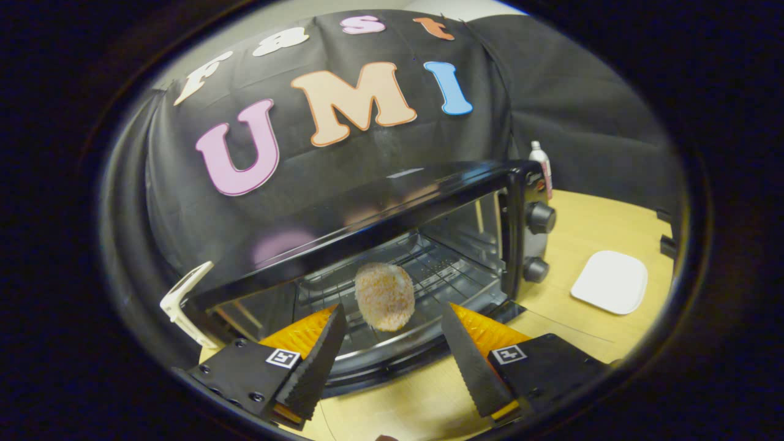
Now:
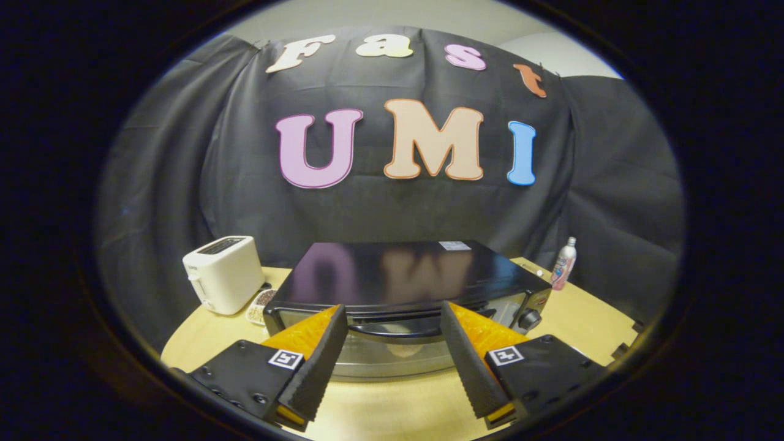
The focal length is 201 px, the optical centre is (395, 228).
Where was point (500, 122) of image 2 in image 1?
[414, 66]
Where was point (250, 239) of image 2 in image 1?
[208, 263]
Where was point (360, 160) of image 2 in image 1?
[285, 143]
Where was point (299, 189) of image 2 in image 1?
[239, 197]
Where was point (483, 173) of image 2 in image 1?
[416, 112]
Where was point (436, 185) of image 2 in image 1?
[372, 138]
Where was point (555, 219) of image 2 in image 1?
[511, 139]
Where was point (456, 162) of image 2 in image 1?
[384, 110]
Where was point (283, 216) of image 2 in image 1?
[237, 229]
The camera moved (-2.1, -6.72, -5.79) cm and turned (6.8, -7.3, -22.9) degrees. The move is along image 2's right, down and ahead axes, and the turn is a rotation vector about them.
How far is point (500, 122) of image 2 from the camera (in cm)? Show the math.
Same point in image 1: (414, 66)
Lens distortion: too large to triangulate
Depth by eye ~ 59.1 cm
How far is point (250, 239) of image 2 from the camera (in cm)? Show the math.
Same point in image 1: (208, 263)
Lens distortion: too large to triangulate
Depth by eye ~ 42.4 cm
